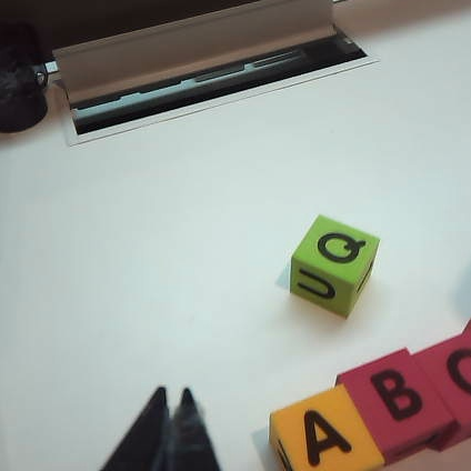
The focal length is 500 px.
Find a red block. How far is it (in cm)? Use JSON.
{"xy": [406, 416], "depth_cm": 30.2}
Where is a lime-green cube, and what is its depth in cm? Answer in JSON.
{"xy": [334, 257], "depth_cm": 38.3}
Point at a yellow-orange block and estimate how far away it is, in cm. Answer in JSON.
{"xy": [319, 432], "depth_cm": 29.8}
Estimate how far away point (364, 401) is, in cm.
30.9
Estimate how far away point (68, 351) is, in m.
0.40
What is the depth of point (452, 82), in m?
0.59
